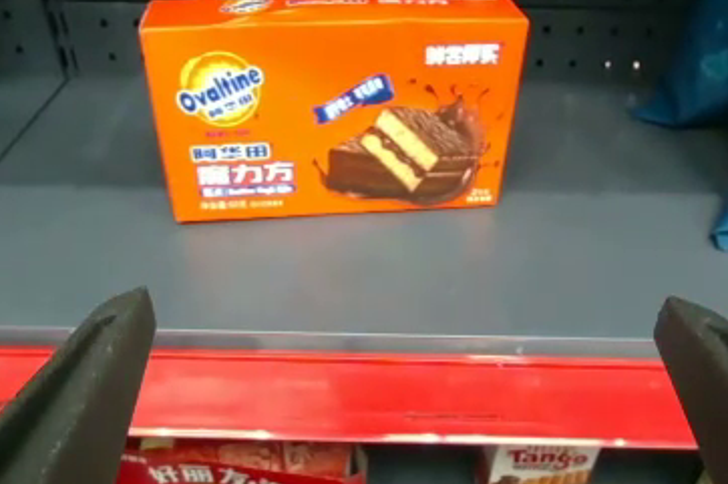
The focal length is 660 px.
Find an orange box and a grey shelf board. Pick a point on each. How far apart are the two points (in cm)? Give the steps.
Orange box: at (336, 99), depth: about 32.5 cm
Grey shelf board: at (541, 274), depth: about 33.5 cm
Offset in the image plane: about 13.4 cm
Depth offset = 33.5 - 32.5 = 1.0 cm
Distance = sqrt(offset in the image plane^2 + depth offset^2) = sqrt(13.4^2 + 1.0^2) = 13.4 cm
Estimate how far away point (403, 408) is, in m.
0.293
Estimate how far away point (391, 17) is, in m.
0.306
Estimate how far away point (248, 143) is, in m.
0.332
